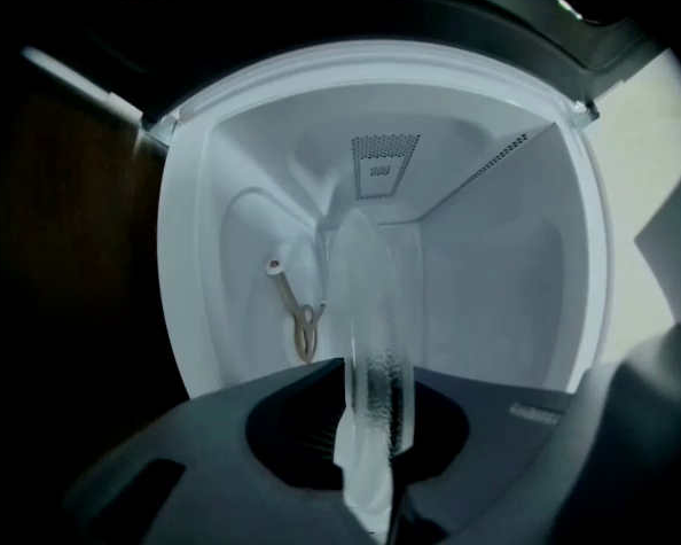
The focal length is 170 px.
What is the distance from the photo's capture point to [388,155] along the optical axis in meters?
0.139

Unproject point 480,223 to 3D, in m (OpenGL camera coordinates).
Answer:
(0.158, 0.057, -0.160)

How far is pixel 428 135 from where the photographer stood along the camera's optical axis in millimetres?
107

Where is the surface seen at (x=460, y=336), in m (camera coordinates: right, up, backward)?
(0.173, -0.093, -0.211)

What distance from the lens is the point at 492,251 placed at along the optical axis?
0.484ft

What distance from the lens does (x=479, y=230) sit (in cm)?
16.4

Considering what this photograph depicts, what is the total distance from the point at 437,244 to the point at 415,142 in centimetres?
19.3

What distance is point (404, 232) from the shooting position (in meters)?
0.334

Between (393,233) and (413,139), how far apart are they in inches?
9.01

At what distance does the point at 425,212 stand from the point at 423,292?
154 millimetres

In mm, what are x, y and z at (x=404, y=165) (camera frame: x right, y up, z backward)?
(64, 109, -155)

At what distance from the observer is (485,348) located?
0.513ft

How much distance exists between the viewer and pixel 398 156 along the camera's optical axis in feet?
0.461

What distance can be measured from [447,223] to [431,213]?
5.4 centimetres

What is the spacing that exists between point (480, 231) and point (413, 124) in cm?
13.9

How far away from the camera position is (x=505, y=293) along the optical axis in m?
0.132

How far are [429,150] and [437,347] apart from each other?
30.4 cm

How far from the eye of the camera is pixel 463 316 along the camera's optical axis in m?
0.205
